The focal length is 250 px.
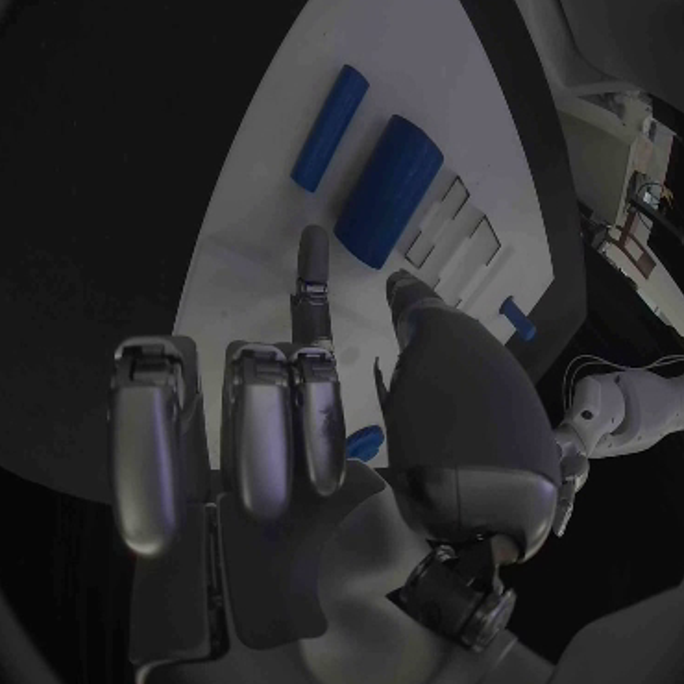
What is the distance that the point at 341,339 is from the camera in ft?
0.587

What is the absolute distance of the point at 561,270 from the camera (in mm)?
279

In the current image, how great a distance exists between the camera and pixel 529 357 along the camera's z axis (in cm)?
41.6

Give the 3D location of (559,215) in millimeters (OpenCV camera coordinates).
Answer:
(253, -113, 208)

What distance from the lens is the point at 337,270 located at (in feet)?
0.513

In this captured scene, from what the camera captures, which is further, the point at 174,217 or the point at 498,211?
the point at 498,211

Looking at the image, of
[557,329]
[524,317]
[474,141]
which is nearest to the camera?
[474,141]

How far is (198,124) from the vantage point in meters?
0.086

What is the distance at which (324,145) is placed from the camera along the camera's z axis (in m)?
0.098

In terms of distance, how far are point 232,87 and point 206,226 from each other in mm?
57

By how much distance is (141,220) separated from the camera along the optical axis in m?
0.099

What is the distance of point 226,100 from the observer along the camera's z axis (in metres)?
0.084

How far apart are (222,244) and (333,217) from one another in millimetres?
63

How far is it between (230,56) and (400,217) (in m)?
0.102

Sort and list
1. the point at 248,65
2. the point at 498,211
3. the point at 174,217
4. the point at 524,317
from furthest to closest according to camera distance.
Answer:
the point at 524,317 > the point at 498,211 > the point at 174,217 > the point at 248,65

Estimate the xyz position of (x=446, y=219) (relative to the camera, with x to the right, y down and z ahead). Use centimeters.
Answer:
(6.9, -6.4, 14.7)

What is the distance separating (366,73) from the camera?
0.307 feet

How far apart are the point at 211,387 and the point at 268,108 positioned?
5.73 inches

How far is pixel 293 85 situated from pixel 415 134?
5.9 cm

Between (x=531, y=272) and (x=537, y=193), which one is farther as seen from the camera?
(x=531, y=272)

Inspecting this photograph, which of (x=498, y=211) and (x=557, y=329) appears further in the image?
(x=557, y=329)

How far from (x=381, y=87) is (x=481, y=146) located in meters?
0.085

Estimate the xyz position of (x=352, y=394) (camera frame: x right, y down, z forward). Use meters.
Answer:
(0.010, 0.041, 0.240)
